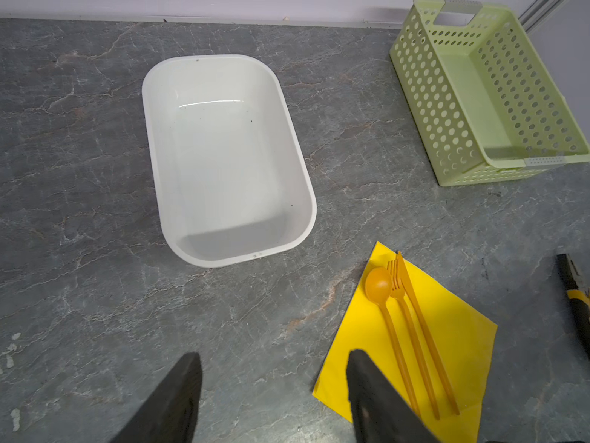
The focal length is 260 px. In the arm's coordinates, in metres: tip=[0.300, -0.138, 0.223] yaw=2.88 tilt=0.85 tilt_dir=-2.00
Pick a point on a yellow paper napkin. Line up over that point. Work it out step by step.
Yellow paper napkin: pixel (462, 332)
Going straight down, the gripper lands at: (232, 342)
Offset right in the image ~ 0.306 m
Offset up in the image ~ 0.007 m
Image right, in the arm's axes = (cos(yaw), sin(yaw)) = (cos(2.88), sin(2.88)) = (-0.966, 0.259)
Image up, in the arm's axes = (-sin(yaw), cos(yaw)) = (-0.259, -0.966)
Move = offset right * image right + offset up * image up = 0.306 * (-0.966, 0.259) + 0.007 * (-0.259, -0.966) = (-0.297, 0.072) m
New position = tip + move = (0.300, -0.138) + (-0.297, 0.072) = (0.003, -0.066) m
Length of the move = sqrt((-0.297)**2 + 0.072**2) = 0.306 m
Lined up to begin with (within 0.02 m)? 0.306 >= 0.02, so no
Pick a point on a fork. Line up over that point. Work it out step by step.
Fork: pixel (392, 268)
Going straight down, the gripper lands at: (232, 342)
Offset right in the image ~ 0.205 m
Offset up in the image ~ 0.083 m
Image right, in the arm's axes = (cos(yaw), sin(yaw)) = (cos(2.88), sin(2.88)) = (-0.966, 0.259)
Image up, in the arm's axes = (-sin(yaw), cos(yaw)) = (-0.259, -0.966)
Move = offset right * image right + offset up * image up = 0.205 * (-0.966, 0.259) + 0.083 * (-0.259, -0.966) = (-0.220, -0.027) m
New position = tip + move = (0.300, -0.138) + (-0.220, -0.027) = (0.080, -0.165) m
Length of the move = sqrt((-0.220)**2 + (-0.027)**2) = 0.222 m
Lined up to begin with (within 0.02 m)? 0.222 >= 0.02, so no
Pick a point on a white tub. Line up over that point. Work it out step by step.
White tub: pixel (236, 200)
Going straight down, the gripper lands at: (232, 342)
Offset right in the image ~ -0.003 m
Offset up in the image ~ 0.161 m
Image right, in the arm's axes = (cos(yaw), sin(yaw)) = (cos(2.88), sin(2.88)) = (-0.966, 0.259)
Image up, in the arm's axes = (-sin(yaw), cos(yaw)) = (-0.259, -0.966)
Move = offset right * image right + offset up * image up = -0.003 * (-0.966, 0.259) + 0.161 * (-0.259, -0.966) = (-0.039, -0.156) m
New position = tip + move = (0.300, -0.138) + (-0.039, -0.156) = (0.261, -0.294) m
Length of the move = sqrt((-0.039)**2 + (-0.156)**2) = 0.161 m
Lined up to begin with (within 0.02 m)? 0.161 >= 0.02, so no
